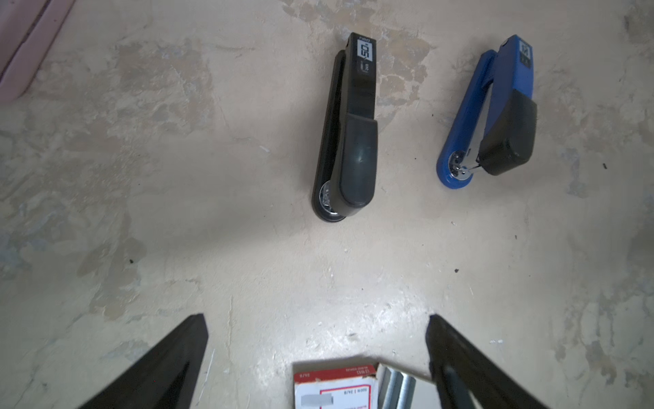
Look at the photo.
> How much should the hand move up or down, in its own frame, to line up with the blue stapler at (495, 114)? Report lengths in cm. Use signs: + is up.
+6.0
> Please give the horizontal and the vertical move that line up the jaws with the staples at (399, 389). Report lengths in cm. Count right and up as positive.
(+7.6, -14.2)
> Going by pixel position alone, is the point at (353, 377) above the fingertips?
no
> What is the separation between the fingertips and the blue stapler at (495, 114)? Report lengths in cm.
22.2
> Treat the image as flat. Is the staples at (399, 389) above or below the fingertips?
below
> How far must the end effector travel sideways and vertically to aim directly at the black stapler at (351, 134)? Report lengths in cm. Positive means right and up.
(+2.8, +5.3)
